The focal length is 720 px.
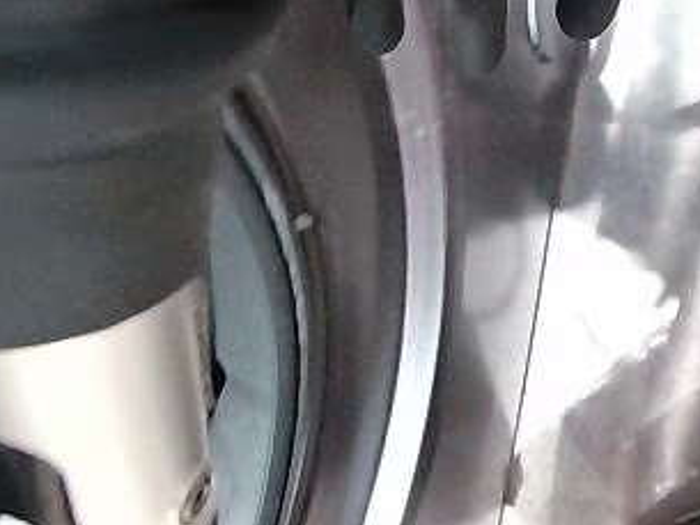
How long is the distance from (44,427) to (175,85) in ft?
0.129

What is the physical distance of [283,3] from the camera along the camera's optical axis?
0.064m

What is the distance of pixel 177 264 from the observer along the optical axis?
7.2 centimetres

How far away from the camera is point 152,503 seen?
0.085m

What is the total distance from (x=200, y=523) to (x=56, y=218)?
0.047 meters

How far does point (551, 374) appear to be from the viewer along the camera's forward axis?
60.5cm

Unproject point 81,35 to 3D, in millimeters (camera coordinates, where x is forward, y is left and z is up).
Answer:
(54, 20, 17)

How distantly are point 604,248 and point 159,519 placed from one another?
0.522m

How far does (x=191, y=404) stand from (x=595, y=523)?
61.7 centimetres

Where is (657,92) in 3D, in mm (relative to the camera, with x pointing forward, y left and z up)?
(517, -225, 125)

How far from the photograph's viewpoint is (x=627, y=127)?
20.89 inches

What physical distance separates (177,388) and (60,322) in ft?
0.052

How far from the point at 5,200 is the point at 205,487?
1.81 inches

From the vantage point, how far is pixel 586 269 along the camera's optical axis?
1.864ft

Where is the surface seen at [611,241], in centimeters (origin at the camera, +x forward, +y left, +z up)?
(55.4, -20.4, 1.6)

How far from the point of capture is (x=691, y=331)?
0.542 meters

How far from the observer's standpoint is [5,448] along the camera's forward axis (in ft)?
0.255

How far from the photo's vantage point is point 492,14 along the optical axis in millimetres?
178
